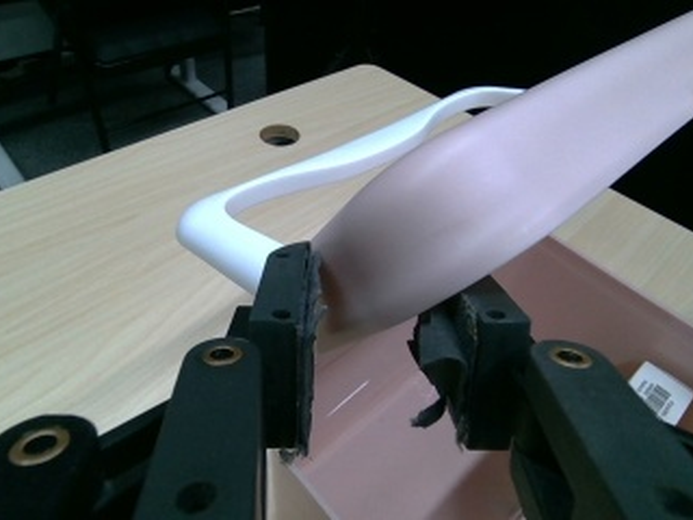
Measure the lid at [538, 152] to the point at [317, 447], straight line. Reply in plain English.
A string stretched from the lid at [538, 152] to the point at [317, 447] would measure 26.9 cm.

Compare the depth of the lid at [538, 152] and the point at [118, 24]. Which is farther? Reply in plain English.
Comparing the point at [118, 24] and the lid at [538, 152], the more distant object is the point at [118, 24].

Is it more than 4.1 cm from the camera to the point at [347, 258]? Write 1 for yes and 0 for no.
1

Work out how far the point at [458, 274] is from the camera's viewpoint. Reply in plain English.
The distance from the camera to the point at [458, 274] is 8.5 cm.

Estimate how far from the lens the point at [484, 133] is. Reply in plain English.
The distance between the lens and the point at [484, 133] is 8.6 cm.

Roughly how far is the point at [484, 133] from the point at [118, 24] in the actual scene? Reply in plain English.
The distance separating the point at [484, 133] and the point at [118, 24] is roughly 141.8 cm.

Distance, the point at [271, 360] to the point at [458, 274]? Reply in plain English.
Taking depth into account, the point at [271, 360] and the point at [458, 274] are 3.6 cm apart.

what is the distance from camera to the point at [317, 447] minus the distance to the point at [271, 360]
Reply in plain English.
Seen from the camera, the point at [317, 447] lies further off than the point at [271, 360] by about 23.3 cm.

